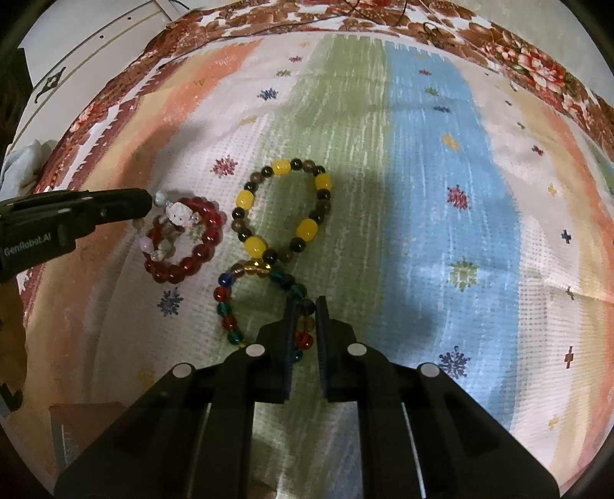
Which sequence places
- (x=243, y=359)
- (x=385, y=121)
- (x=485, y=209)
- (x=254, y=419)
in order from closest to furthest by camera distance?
(x=243, y=359), (x=254, y=419), (x=485, y=209), (x=385, y=121)

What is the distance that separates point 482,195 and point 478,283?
0.075 m

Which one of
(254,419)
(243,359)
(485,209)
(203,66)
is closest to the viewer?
(243,359)

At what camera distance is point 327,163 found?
173 mm

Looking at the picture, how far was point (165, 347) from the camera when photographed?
0.128 m

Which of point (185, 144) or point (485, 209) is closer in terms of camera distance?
point (485, 209)

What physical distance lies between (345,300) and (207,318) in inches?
3.39

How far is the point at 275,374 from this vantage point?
7.1 centimetres

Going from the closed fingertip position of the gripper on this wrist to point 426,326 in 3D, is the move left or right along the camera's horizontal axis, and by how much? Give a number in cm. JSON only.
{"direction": "right", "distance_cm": 6.9}

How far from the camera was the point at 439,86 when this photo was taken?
0.215 m

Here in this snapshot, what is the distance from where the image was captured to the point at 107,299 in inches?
5.69

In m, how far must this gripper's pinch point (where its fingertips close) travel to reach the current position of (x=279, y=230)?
0.058

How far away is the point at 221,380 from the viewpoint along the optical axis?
0.061m

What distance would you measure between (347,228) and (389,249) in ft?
0.101

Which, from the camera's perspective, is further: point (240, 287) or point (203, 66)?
point (203, 66)

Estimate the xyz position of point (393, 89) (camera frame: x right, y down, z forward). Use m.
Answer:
(0.099, -0.182, 0.212)

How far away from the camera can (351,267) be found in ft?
0.460

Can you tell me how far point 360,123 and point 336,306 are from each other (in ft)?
0.521

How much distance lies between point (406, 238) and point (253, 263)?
3.89 inches

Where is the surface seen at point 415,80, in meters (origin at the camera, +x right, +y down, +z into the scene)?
(0.139, -0.216, 0.221)

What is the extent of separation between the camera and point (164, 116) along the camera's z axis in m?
0.238

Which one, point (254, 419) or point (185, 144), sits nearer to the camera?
point (254, 419)

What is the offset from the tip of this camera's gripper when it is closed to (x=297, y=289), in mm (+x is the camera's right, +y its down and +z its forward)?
(-6, -13, 4)

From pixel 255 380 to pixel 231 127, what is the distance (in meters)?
0.219

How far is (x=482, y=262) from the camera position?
0.128 m

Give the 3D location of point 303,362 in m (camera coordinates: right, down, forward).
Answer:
(-0.002, 0.063, 0.121)

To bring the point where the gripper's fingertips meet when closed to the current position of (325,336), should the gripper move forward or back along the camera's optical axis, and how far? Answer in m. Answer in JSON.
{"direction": "back", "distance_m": 0.040}
